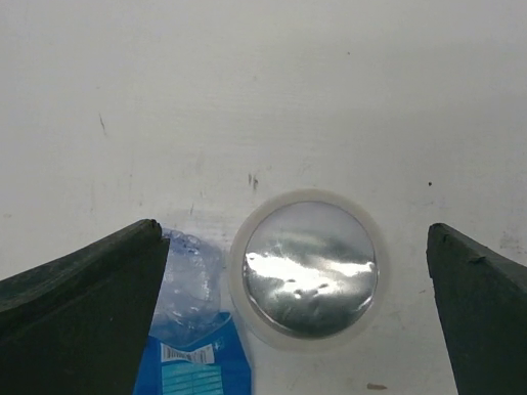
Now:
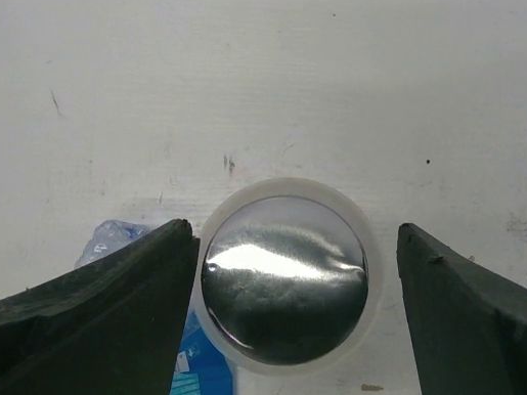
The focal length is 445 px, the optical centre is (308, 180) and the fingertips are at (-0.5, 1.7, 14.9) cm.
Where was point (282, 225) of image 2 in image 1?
[309, 226]
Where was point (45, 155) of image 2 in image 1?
[90, 169]
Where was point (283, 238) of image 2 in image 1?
[309, 237]
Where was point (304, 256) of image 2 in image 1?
[326, 252]
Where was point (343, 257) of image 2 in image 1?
[358, 254]
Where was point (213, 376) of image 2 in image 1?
[234, 369]
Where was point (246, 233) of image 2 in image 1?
[278, 232]
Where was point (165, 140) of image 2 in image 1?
[196, 159]
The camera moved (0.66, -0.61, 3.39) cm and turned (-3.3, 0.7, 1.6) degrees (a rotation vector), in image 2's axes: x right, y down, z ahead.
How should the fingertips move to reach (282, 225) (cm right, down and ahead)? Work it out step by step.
In image 1: (309, 226)
Lens distortion: small
With the camera's turn undone = (309, 226) rotated by (3.3, -0.7, -1.6) degrees = (304, 200)
Parallax in y = 200 - 225 = -25 px
Pixels from centre = 200 - 180 = 20 px
Depth = (focal length · move down - pixels from centre · move ahead) / parallax = (445 · (-0.61) - 20 · 3.39) / (-25) = (-271.45 - 67.8) / (-25) = -339.25 / (-25) = 13.6 cm
Right of the camera = (x - centre x) · depth / focal length = (282 - 308) · 13.6 / 445 = -0.8 cm
Down from the camera = (y - centre y) · depth / focal length = (225 - 180) · 13.6 / 445 = 1.4 cm
Offset = (right, down, depth) - fingertips = (-0.8, 1.4, 13.6) - (-0.5, 1.7, 14.9) = (-0.3, -0.3, -1.3) cm
Between the fingers? maybe
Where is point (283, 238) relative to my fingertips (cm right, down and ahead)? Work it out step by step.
In image 1: (309, 237)
Lens distortion: small
With the camera's turn undone = (309, 237) rotated by (3.3, -0.7, -1.6) degrees = (305, 211)
Parallax in y = 211 - 238 = -27 px
Pixels from centre = 211 - 180 = 31 px
Depth = (focal length · move down - pixels from centre · move ahead) / parallax = (445 · (-0.61) - 31 · 3.39) / (-27) = (-271.45 - 105.09) / (-27) = -376.54 / (-27) = 13.9 cm
Right of the camera = (x - centre x) · depth / focal length = (283 - 308) · 13.9 / 445 = -0.8 cm
Down from the camera = (y - centre y) · depth / focal length = (238 - 180) · 13.9 / 445 = 1.8 cm
Offset = (right, down, depth) - fingertips = (-0.8, 1.8, 13.9) - (-0.5, 1.7, 14.9) = (-0.3, 0.1, -1.0) cm
Between the fingers? yes
